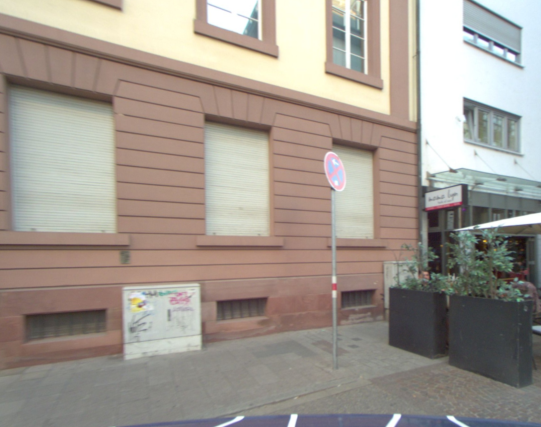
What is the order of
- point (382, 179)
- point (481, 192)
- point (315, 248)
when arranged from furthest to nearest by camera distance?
point (481, 192) → point (382, 179) → point (315, 248)

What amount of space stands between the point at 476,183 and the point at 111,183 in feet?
29.5

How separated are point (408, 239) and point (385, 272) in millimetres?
1095

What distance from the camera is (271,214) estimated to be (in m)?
6.07

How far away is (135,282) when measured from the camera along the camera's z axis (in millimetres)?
4950

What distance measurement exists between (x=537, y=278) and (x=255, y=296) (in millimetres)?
9988

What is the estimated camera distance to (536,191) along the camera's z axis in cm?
962

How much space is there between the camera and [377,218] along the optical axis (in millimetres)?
7080

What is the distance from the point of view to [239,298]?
18.0ft

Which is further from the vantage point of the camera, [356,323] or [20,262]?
[356,323]

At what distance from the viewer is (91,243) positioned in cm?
505

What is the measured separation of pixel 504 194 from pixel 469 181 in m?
1.70

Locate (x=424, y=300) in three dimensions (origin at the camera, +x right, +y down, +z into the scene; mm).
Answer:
(2334, 1307, 4285)

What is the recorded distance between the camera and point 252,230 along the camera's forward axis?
605 cm

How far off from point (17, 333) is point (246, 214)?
12.8 feet

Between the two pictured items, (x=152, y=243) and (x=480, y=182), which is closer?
(x=152, y=243)

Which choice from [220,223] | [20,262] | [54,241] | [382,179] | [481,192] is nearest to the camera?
[20,262]

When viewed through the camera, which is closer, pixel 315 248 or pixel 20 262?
pixel 20 262

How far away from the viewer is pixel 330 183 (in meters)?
4.48

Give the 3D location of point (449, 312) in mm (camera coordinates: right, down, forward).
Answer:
(2669, 1462, 4161)

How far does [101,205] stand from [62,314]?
1740 millimetres

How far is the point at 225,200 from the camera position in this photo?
19.5 feet

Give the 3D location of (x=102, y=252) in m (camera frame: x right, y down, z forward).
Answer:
(-2.52, 0.63, 4.81)
